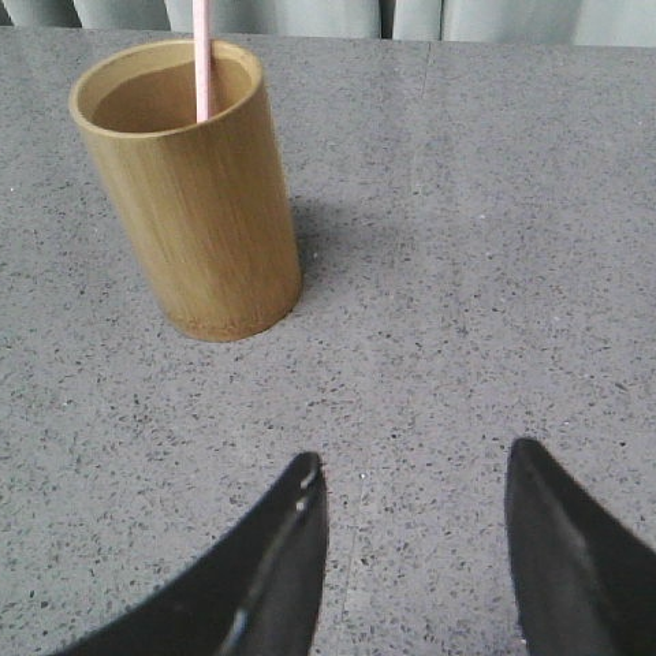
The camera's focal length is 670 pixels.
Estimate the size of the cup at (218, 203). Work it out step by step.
Actual size: about 14.6 cm
Edges: (145, 43), (273, 323)
Size in the image = sqrt((273 - 145)^2 + (323 - 43)^2) = 308 px
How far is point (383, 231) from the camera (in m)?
0.42
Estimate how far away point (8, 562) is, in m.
0.28
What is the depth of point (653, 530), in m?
0.29
